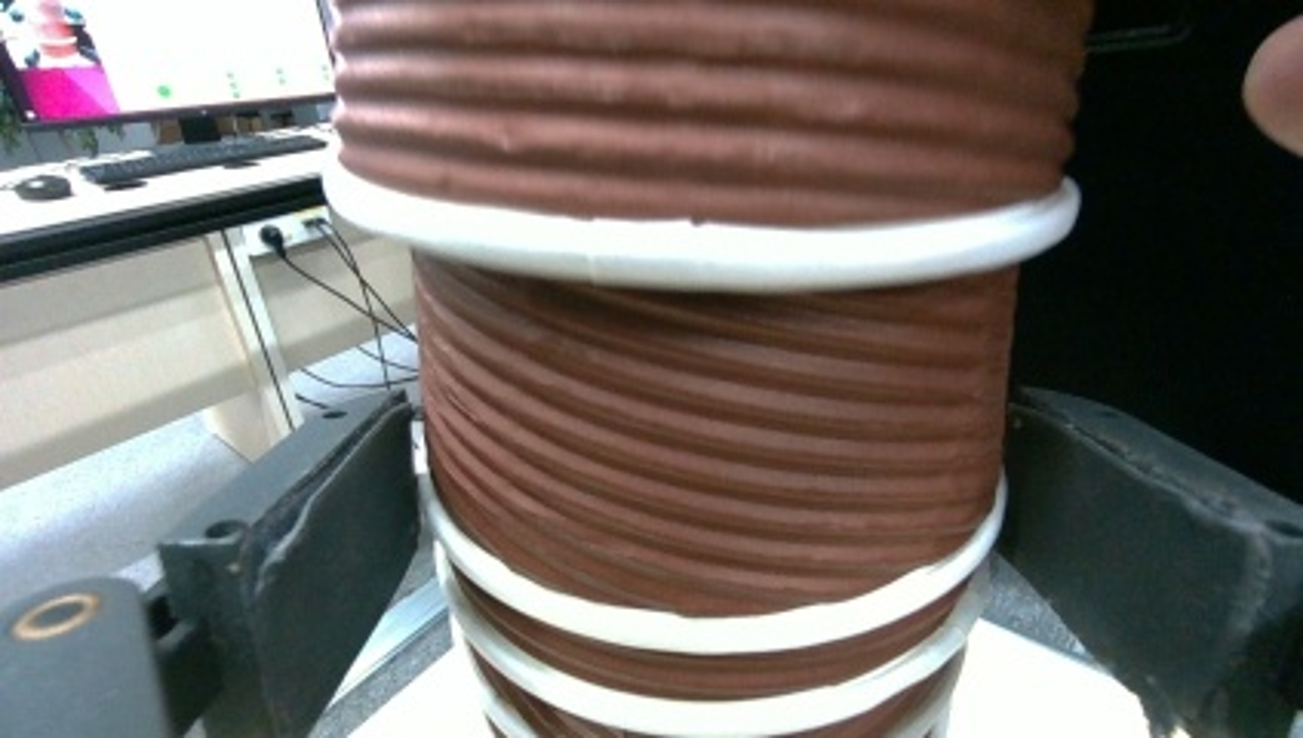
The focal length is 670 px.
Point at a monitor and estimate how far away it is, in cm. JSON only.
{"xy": [112, 63], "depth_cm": 129.1}
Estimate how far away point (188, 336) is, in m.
1.238
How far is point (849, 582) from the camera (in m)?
0.061
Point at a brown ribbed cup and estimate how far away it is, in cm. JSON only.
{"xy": [797, 112], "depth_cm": 5.2}
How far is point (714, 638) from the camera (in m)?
0.060
